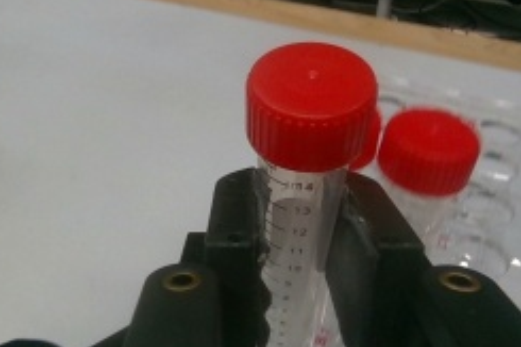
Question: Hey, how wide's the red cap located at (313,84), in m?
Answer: 0.016m

